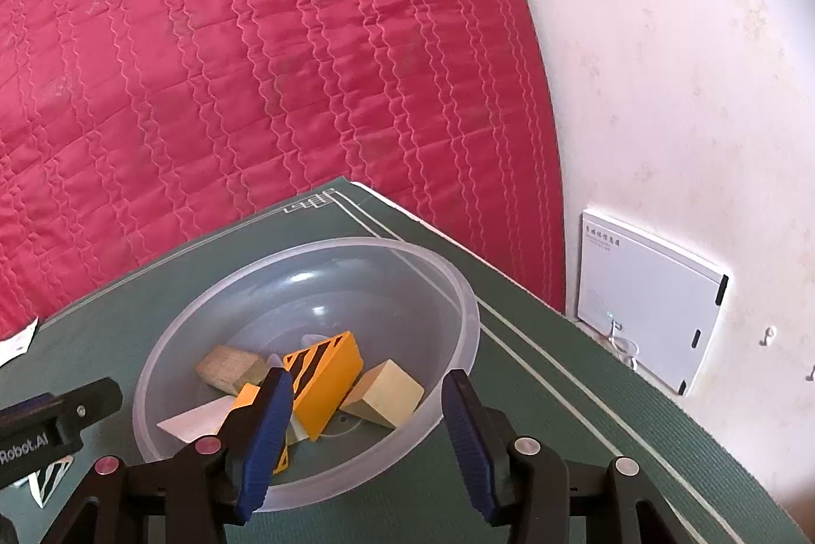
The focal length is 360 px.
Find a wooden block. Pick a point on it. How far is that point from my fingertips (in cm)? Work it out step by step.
Where the fingertips would meet: pixel (367, 381), depth: about 12.9 cm
Wooden block: pixel (385, 396), depth: about 17.4 cm
Forward = object depth - fingertip depth = 17.4 - 12.9 = 4.5 cm
Right of the fingertips: about 0.9 cm
Down from the fingertips: about 2.1 cm
Straight-line distance = sqrt(forward^2 + right^2 + down^2) = sqrt(4.5^2 + 0.9^2 + 2.1^2) = 5.0 cm
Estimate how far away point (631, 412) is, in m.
0.135
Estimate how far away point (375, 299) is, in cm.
26.9
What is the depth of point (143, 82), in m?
0.406
